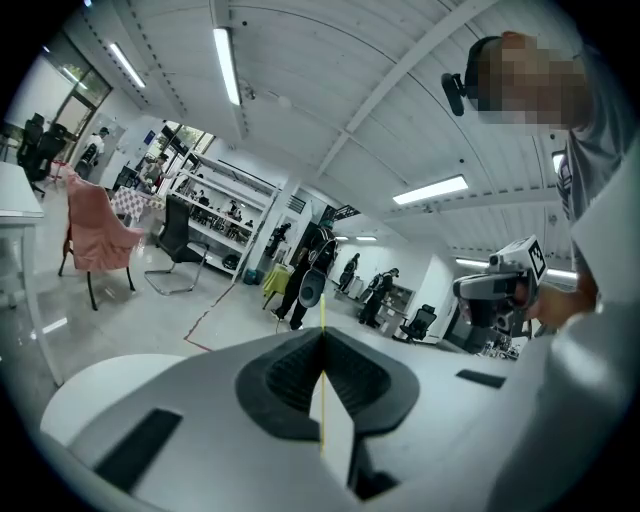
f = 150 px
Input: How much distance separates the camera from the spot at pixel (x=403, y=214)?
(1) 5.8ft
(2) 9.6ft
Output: (2)
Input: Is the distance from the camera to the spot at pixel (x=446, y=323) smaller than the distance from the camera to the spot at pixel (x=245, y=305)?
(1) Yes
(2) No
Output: (2)
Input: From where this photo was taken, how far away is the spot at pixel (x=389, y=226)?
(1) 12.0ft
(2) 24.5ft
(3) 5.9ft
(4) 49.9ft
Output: (1)
